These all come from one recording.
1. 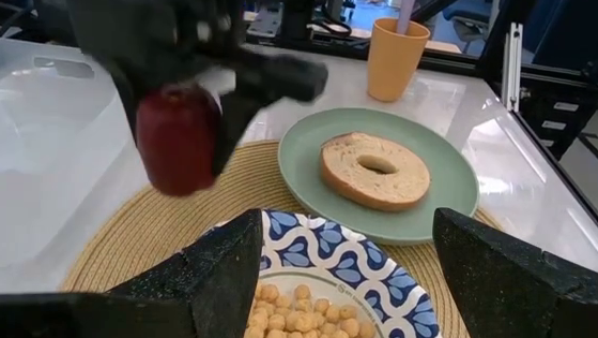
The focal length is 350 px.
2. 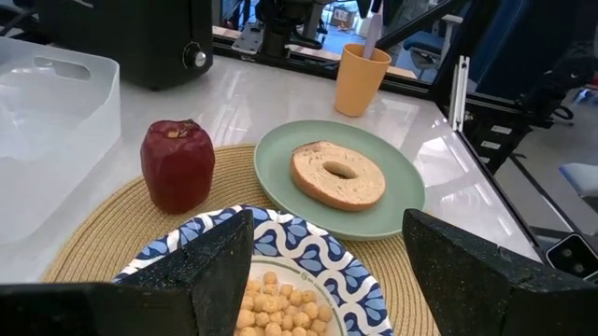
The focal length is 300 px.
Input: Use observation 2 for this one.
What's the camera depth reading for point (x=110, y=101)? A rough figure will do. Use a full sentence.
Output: Point (x=110, y=101) sits 32 centimeters from the camera.
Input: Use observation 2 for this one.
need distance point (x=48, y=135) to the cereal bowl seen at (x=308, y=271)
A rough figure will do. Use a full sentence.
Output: distance from point (x=48, y=135) to the cereal bowl seen at (x=308, y=271) is roughly 32 centimeters
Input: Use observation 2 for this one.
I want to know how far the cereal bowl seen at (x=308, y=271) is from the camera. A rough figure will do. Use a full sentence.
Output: The camera sees the cereal bowl seen at (x=308, y=271) at a depth of 24 centimeters.
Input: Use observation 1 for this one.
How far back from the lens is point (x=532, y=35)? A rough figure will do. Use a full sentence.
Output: Point (x=532, y=35) is at a depth of 314 centimeters.
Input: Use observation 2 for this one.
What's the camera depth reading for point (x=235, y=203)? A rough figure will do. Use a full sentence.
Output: The distance between the camera and point (x=235, y=203) comes out to 31 centimeters.
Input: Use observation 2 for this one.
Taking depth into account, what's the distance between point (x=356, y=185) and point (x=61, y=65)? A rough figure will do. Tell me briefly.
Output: Straight-line distance, point (x=356, y=185) to point (x=61, y=65): 36 centimeters.
